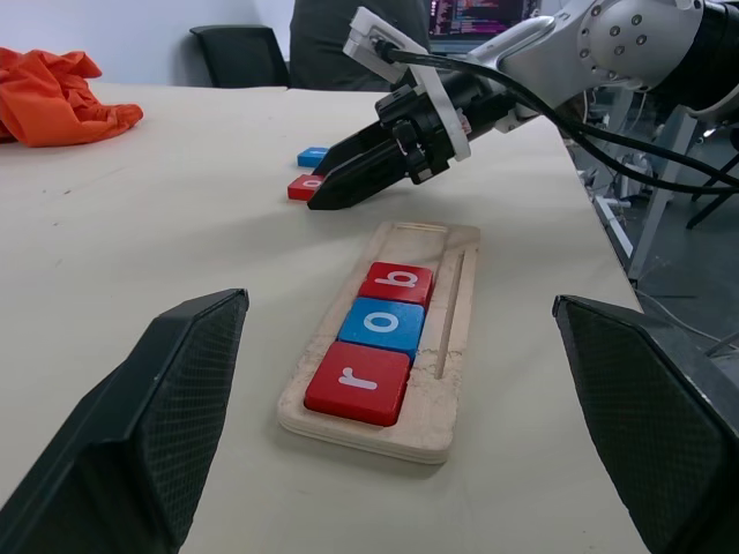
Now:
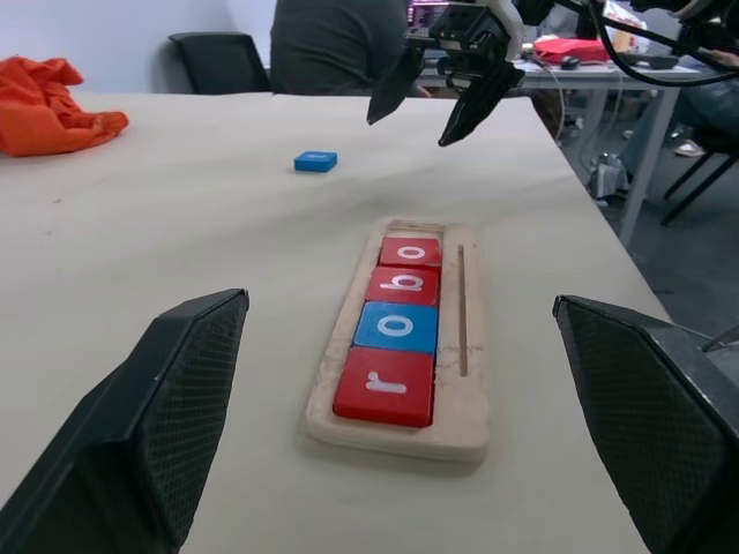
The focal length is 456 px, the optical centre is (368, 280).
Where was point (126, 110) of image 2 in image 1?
[141, 103]
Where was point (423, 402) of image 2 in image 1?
[391, 400]
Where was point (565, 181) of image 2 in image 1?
[569, 183]
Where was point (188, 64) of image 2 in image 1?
[209, 56]
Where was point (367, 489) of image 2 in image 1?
[330, 484]
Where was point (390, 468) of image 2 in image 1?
[355, 464]
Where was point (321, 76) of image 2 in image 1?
[340, 70]
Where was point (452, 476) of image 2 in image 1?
[414, 474]
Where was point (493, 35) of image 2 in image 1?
moved
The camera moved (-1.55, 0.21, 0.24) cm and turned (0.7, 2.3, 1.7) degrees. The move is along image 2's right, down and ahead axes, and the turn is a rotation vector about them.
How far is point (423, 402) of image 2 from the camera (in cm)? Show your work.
Match in image 1: (391, 400)
Lens distortion: small
With the camera's turn undone = (391, 400) rotated by (-0.7, -2.3, -1.7) degrees = (376, 405)
Shift in x = 376 - 423 = -47 px
Pixels from centre = 376 - 368 = 8 px
Depth = (focal length · move right - pixels from centre · move ahead) / shift = (456 · (-1.55) - 8 · 0.24) / (-47) = (-706.8 - 1.92) / (-47) = -708.72 / (-47) = 15.1 cm
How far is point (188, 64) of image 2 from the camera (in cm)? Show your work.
Match in image 1: (209, 56)
Lens distortion: small
With the camera's turn undone = (209, 56) rotated by (-0.7, -2.3, -1.7) degrees = (183, 65)
Shift in x = 183 - 188 = -5 px, too small to triangulate
Depth by eye ≈ 113.0 cm
